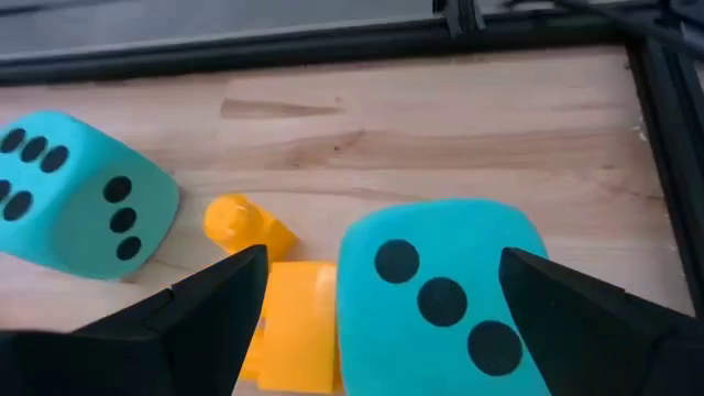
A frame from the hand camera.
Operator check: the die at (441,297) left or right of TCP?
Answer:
right
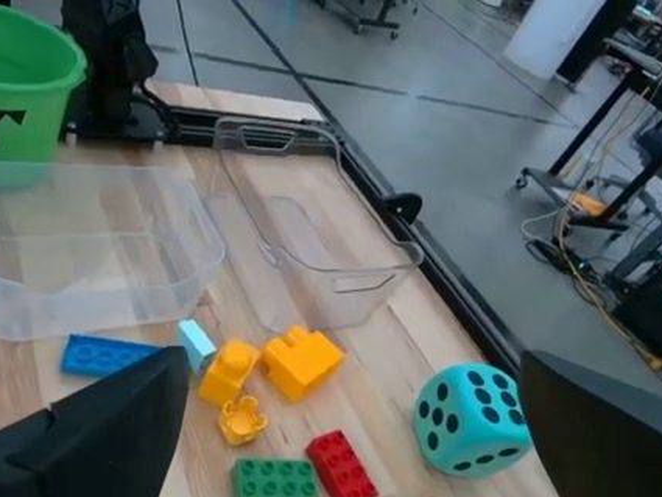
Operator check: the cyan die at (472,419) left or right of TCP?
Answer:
right
